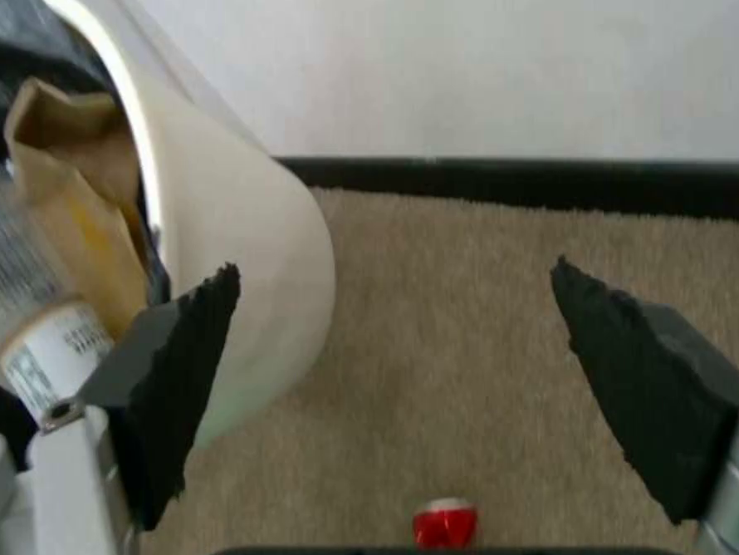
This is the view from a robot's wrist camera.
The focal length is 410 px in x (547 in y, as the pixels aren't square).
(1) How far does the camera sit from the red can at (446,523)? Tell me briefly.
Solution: Close to 0.334 meters.
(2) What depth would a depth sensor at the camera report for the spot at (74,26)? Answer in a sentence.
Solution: The spot at (74,26) sits about 0.218 meters away.
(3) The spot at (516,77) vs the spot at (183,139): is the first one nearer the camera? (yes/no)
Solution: No.
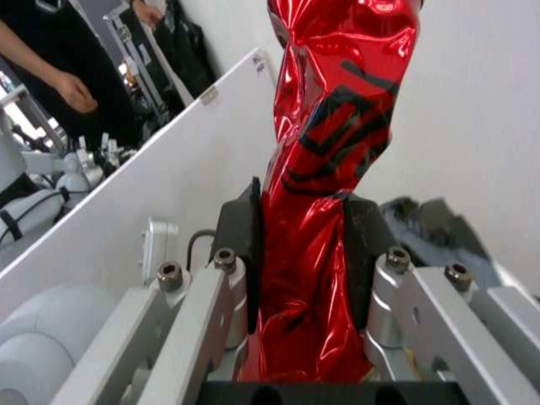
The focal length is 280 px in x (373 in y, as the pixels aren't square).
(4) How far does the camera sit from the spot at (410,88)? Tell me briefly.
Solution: Close to 0.444 meters.
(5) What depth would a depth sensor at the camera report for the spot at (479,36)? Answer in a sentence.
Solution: The spot at (479,36) sits about 0.331 meters away.
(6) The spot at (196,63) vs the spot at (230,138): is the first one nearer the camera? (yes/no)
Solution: No.
